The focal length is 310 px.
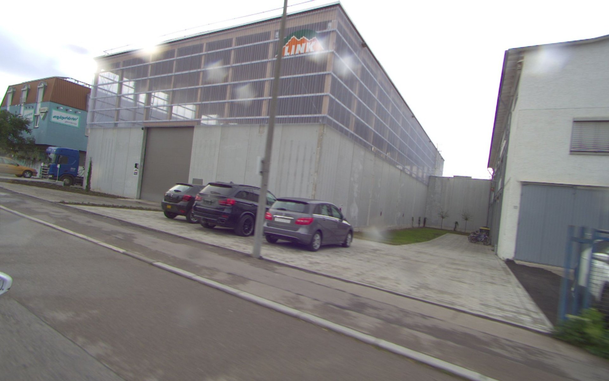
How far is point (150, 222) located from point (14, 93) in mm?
48369

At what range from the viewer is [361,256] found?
9841 mm

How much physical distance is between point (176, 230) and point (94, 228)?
6.86ft

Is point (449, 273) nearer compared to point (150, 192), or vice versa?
point (449, 273)

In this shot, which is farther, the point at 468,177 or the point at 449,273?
the point at 468,177

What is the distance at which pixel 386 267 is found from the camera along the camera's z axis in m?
8.29

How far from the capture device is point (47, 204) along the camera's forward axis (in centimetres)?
1173

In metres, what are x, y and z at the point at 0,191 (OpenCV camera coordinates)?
(-13.62, -0.32, 13.98)

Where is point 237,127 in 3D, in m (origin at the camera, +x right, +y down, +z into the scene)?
(-4.65, -4.69, 21.36)

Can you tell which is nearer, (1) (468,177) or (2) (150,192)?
(2) (150,192)

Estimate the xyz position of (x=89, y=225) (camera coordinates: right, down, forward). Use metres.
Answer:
(-5.98, 0.70, 8.63)

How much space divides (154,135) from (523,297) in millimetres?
27269

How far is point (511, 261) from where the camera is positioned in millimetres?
14114

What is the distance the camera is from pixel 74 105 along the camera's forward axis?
38.2m

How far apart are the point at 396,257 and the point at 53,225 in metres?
10.1

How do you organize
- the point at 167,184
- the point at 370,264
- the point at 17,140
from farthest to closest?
1. the point at 17,140
2. the point at 167,184
3. the point at 370,264

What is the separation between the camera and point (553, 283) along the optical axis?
983 cm

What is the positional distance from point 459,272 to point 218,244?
22.8 ft

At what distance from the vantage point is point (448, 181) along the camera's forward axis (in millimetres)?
49584

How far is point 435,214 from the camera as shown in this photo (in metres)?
50.3

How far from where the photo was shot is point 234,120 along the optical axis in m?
21.3

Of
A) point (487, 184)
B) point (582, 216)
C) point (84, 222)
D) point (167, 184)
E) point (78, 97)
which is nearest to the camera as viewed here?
point (84, 222)

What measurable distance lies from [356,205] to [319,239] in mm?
14430
